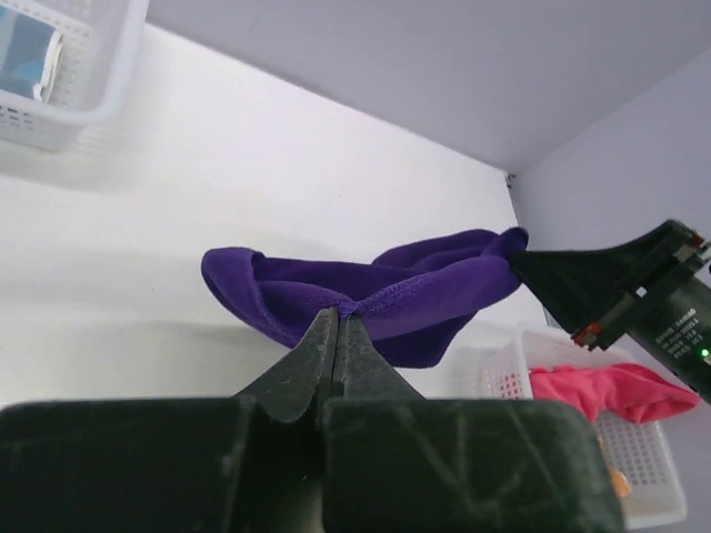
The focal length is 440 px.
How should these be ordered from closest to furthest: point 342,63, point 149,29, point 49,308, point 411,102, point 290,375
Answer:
1. point 290,375
2. point 49,308
3. point 149,29
4. point 342,63
5. point 411,102

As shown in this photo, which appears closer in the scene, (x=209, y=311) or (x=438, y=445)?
(x=438, y=445)

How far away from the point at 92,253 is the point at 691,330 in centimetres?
49.4

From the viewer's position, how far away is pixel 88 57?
1.621 feet

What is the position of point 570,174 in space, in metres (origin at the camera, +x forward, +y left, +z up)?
(0.909, -0.446, 0.206)

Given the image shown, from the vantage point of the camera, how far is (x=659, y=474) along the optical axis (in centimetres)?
68.4

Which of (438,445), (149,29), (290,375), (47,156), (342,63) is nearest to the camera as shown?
(438,445)

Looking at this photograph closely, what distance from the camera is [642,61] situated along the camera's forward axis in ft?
2.42

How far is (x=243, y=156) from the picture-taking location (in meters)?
0.57

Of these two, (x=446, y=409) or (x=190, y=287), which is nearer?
(x=446, y=409)

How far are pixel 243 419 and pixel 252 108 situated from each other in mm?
645

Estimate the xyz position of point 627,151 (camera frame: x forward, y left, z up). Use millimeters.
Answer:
(817, -510, 230)

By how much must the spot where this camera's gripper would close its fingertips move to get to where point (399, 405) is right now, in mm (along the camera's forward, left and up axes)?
(-116, -9, 6)

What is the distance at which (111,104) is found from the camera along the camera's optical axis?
38.0 cm

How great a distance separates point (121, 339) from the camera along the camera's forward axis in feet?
1.33

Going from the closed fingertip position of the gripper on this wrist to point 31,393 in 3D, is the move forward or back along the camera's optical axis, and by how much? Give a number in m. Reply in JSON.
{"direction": "forward", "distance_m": 0.204}

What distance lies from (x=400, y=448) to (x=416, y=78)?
771mm

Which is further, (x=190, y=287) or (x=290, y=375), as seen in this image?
(x=190, y=287)

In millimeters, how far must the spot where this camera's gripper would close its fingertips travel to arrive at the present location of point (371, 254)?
488

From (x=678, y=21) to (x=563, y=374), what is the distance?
58.2 centimetres

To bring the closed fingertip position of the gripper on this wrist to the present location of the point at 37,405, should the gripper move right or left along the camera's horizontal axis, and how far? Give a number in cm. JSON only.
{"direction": "left", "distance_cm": 1.9}

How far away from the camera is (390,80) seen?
0.72 metres

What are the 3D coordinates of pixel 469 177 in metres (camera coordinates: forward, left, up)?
(0.883, -0.225, 0.195)

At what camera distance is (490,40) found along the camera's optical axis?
666 mm

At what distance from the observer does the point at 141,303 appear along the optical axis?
42.9cm

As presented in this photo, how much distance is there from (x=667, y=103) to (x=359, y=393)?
0.94m

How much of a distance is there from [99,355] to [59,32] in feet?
1.15
